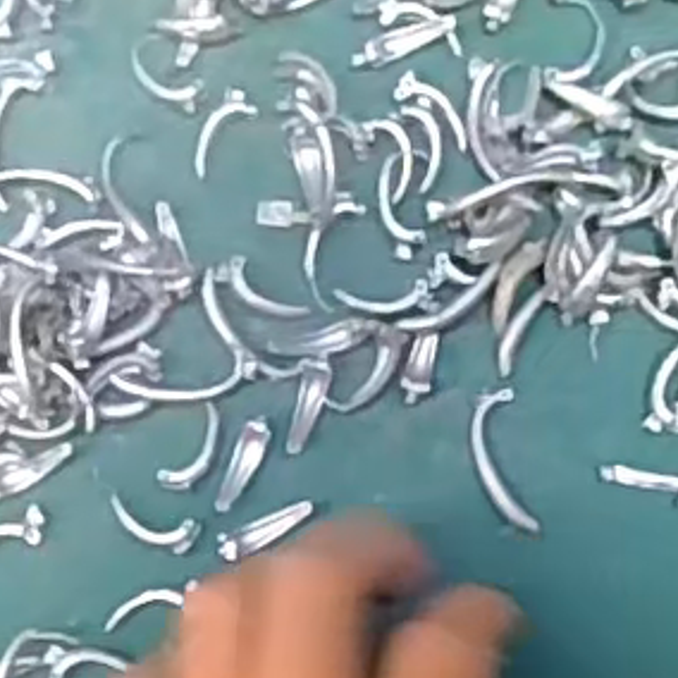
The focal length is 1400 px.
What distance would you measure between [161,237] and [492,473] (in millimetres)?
84

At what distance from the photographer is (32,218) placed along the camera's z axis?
0.298 meters

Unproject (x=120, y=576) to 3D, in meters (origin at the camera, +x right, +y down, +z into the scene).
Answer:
(-0.044, 0.048, 0.282)

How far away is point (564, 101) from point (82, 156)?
10.2 cm

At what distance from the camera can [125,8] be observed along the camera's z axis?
30.6cm

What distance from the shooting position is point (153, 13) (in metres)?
0.306

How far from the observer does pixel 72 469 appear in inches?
11.29

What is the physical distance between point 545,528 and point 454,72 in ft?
0.320

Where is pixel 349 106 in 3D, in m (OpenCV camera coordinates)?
(0.002, -0.049, 0.298)

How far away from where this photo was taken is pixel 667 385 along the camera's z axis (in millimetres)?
285

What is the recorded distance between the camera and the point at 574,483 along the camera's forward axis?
0.284 m

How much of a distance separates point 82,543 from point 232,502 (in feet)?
0.105

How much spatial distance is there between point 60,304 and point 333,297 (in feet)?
0.183

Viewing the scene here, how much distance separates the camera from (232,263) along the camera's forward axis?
0.293 m

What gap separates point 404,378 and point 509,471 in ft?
0.094

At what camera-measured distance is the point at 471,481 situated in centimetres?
28.6

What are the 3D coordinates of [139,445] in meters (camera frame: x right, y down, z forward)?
(-0.041, 0.022, 0.287)

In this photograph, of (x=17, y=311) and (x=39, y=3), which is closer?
(x=17, y=311)

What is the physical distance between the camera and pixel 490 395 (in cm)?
28.7
